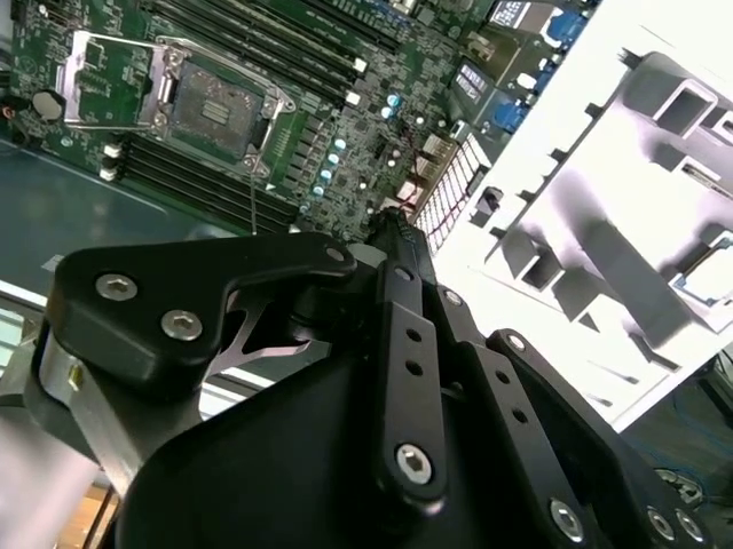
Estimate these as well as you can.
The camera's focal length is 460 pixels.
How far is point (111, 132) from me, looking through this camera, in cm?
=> Along the camera's viewing axis, point (111, 132) is 34.2 centimeters out.
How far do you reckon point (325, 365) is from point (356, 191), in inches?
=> The distance from point (325, 365) to point (356, 191) is 11.2 inches.
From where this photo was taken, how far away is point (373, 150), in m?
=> In this image, the depth of point (373, 150) is roughly 0.344 meters.
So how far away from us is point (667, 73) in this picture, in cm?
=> From the lens, point (667, 73) is about 30.3 centimeters away.
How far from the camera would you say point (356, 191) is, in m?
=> Point (356, 191) has a depth from the camera of 0.360 meters.
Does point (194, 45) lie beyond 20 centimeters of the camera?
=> Yes
